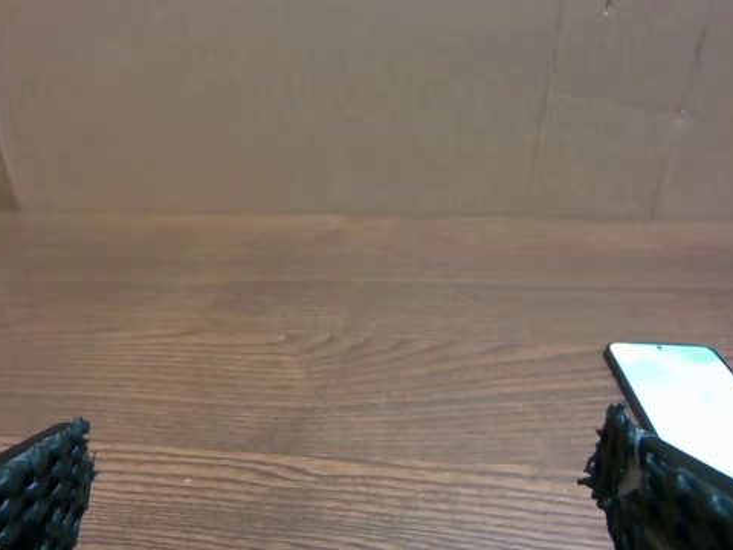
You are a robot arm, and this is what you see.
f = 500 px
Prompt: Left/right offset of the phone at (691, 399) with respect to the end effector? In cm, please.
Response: 23.7 cm right or so.

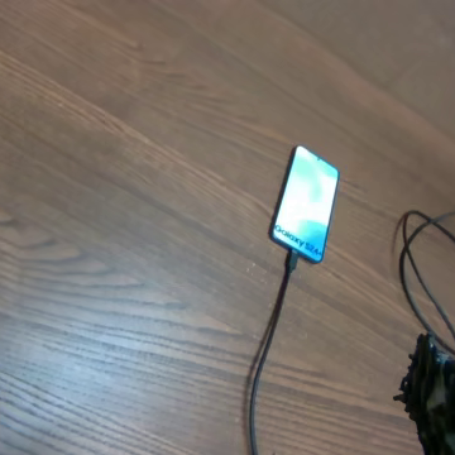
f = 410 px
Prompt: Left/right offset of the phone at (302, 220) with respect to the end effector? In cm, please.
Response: 14.4 cm right or so.

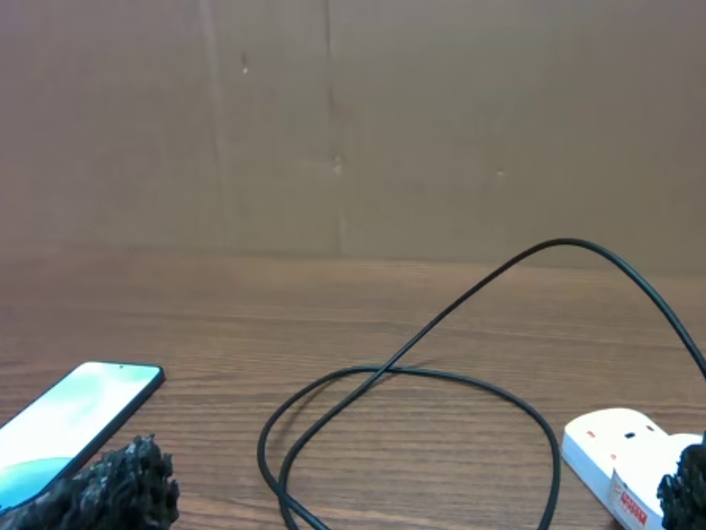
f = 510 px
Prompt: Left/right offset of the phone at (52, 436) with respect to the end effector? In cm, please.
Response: 25.9 cm left or so.

